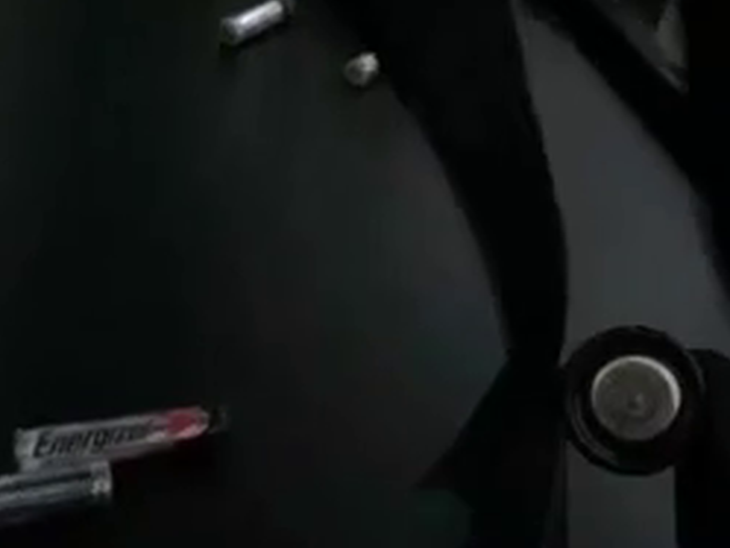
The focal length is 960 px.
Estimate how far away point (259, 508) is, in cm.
21.3
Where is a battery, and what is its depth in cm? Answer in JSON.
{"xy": [127, 438], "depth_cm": 20.7}
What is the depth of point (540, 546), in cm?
6.9
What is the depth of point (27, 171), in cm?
27.2
